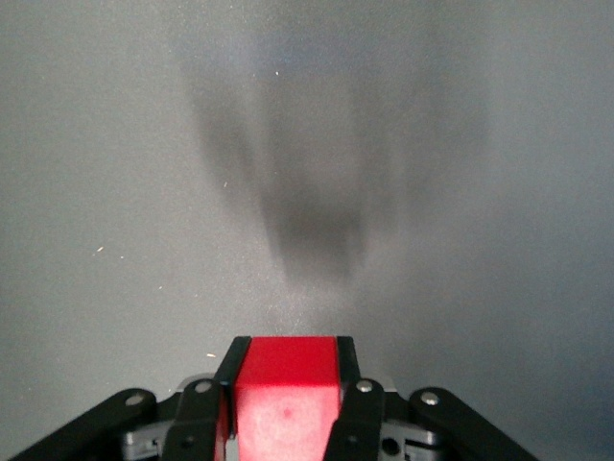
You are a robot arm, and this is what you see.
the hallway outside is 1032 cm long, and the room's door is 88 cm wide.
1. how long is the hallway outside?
the hallway outside is 1032 cm long.
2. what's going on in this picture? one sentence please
a red block-shaped object sits between the black jaws of a gripper, above a plain grey surface with a blurry shadow and a few tiny specks on it.
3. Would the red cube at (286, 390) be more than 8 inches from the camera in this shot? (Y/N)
N.
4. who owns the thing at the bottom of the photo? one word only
unknown
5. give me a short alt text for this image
a gripper with a bright red block between its jaws over a grey surface.
